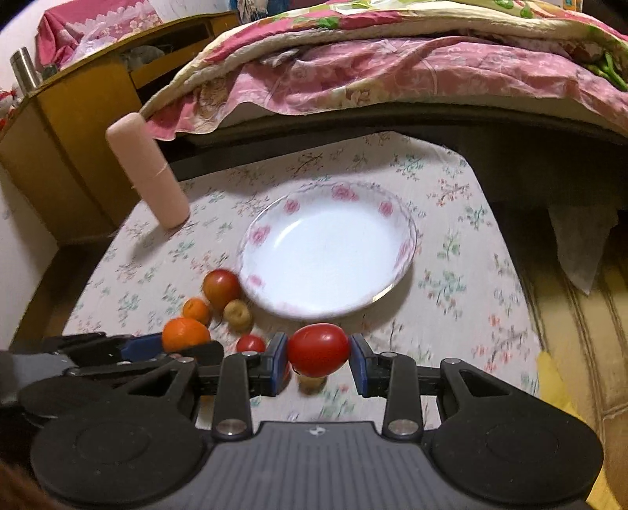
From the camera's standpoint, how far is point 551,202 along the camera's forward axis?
1.359ft

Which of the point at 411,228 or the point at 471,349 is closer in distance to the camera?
the point at 471,349

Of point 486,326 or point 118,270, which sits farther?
point 118,270

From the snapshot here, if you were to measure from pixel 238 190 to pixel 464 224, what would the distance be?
33.6 cm

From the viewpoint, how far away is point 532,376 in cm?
18.8

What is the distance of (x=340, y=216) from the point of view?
1.117 ft

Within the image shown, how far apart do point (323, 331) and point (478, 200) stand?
0.291 meters

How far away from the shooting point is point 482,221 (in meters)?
0.299

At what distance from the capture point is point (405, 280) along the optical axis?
0.280 meters

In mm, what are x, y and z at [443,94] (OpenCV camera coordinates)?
(178, -246, 327)

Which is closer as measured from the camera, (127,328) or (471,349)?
(471,349)

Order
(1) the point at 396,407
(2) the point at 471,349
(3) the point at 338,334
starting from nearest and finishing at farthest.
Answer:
(1) the point at 396,407 → (3) the point at 338,334 → (2) the point at 471,349

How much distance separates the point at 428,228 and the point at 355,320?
137mm

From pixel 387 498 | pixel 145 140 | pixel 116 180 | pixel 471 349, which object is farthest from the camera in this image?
pixel 116 180

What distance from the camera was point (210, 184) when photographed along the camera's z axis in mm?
477

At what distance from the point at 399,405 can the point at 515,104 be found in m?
0.466

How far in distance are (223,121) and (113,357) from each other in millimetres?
395

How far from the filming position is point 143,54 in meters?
0.681

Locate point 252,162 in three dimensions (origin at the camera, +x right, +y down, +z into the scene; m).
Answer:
(-0.104, -0.178, 0.450)

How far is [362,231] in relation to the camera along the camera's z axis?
32.0cm

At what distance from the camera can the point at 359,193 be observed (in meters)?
0.335

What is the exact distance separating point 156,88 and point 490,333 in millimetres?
1165

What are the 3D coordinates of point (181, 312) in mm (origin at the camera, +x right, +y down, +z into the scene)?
(-158, 49, 317)
